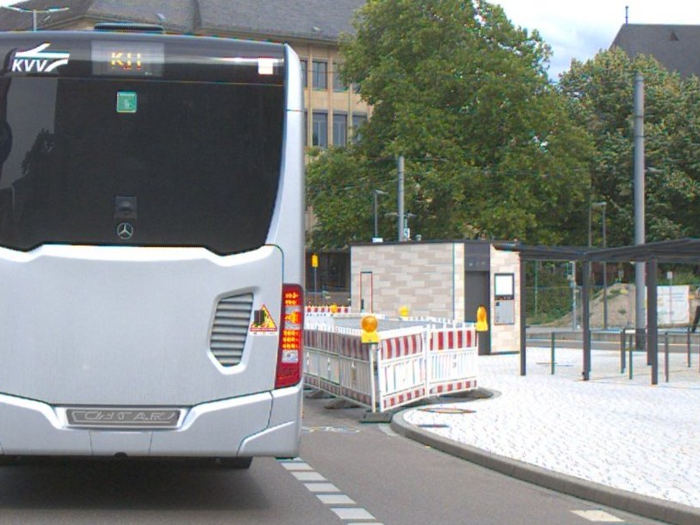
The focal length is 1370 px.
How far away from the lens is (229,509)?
9.73m

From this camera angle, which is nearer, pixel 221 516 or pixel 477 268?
pixel 221 516

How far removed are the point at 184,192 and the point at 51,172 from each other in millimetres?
897

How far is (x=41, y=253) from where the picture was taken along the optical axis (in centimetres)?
894

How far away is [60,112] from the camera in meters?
9.02

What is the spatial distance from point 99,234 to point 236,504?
7.52ft

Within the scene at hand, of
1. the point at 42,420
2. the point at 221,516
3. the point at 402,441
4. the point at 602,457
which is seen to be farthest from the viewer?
the point at 402,441

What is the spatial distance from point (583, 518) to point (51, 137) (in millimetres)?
4467

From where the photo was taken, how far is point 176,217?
9177mm

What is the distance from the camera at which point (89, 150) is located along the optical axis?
9.00 m

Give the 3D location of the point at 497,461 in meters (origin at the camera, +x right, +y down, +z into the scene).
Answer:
(1.37, 1.78, 13.01)

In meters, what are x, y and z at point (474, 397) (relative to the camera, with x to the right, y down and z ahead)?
(1.86, 1.95, 20.95)

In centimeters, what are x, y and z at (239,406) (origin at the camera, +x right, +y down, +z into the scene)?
(-74, 92, 914)

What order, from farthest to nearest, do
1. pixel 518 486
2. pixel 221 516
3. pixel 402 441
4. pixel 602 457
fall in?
pixel 402 441 → pixel 602 457 → pixel 518 486 → pixel 221 516

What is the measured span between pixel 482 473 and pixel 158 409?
163 inches

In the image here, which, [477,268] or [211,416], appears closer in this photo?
[211,416]

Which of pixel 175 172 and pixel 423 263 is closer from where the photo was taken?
pixel 175 172

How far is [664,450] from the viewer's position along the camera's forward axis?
13742mm

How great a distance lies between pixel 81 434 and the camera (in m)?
8.94

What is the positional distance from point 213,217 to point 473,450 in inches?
214

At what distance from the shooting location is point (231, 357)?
30.1 feet

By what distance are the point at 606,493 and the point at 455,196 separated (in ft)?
230

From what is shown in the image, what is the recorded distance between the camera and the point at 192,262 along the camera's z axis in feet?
29.9
